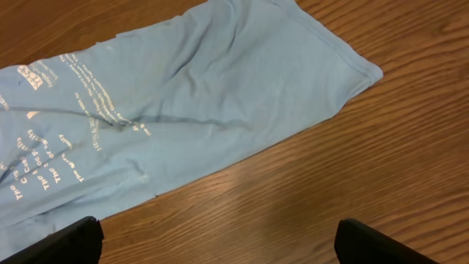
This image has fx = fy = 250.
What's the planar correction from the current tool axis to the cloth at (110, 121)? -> 144mm left, 46mm down
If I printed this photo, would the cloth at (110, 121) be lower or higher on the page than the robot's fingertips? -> higher
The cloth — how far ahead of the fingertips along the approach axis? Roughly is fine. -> around 239mm
